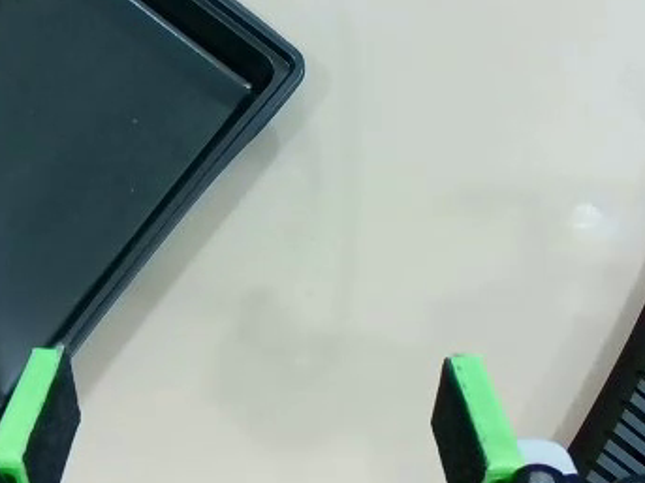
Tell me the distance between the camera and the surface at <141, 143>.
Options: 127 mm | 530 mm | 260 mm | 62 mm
260 mm
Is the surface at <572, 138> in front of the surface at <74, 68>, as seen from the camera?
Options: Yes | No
No
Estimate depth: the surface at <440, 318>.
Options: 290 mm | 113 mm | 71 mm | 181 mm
290 mm
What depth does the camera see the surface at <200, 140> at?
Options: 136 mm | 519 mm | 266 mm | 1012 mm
266 mm
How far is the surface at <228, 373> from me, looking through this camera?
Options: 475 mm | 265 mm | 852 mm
265 mm
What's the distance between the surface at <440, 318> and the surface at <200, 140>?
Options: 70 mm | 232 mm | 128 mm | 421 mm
128 mm
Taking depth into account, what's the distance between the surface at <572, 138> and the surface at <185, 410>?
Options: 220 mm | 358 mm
220 mm
